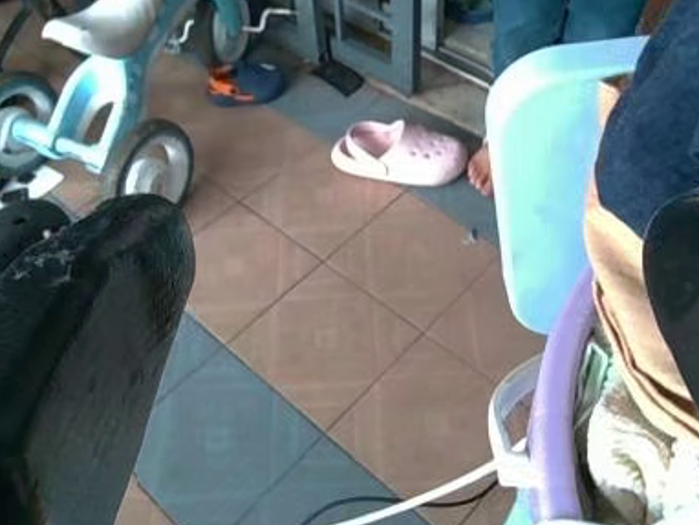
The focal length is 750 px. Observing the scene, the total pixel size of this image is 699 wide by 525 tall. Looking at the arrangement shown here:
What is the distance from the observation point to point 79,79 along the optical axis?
1.140 metres

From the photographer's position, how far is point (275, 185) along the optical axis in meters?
1.207

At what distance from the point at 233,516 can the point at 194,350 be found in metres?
0.232

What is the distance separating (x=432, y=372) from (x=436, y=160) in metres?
0.336

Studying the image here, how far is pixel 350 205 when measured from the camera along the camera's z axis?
117.6cm

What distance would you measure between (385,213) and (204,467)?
45.2cm

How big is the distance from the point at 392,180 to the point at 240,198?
245mm

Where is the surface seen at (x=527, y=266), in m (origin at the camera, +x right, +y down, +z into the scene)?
(0.098, 0.002, 0.411)

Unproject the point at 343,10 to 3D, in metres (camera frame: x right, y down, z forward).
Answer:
(-0.012, -0.449, 1.293)

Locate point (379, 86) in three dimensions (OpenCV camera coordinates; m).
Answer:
(0.054, -0.316, 1.319)

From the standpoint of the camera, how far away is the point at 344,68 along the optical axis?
1.334 meters

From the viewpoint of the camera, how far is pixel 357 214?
1.163 m

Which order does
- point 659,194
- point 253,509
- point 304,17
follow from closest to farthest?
point 659,194 → point 253,509 → point 304,17

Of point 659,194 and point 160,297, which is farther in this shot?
point 659,194

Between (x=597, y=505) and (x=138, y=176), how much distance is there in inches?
36.51

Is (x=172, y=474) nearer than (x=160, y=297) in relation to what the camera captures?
No

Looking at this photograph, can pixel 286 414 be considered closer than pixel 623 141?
No

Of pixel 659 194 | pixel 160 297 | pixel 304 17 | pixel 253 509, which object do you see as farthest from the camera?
pixel 304 17

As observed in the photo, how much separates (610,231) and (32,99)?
1141 millimetres

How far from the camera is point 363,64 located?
1.312 metres

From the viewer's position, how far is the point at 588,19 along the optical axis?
96.0 cm

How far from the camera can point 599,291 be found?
0.267 meters

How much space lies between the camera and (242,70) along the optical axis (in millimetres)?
1314
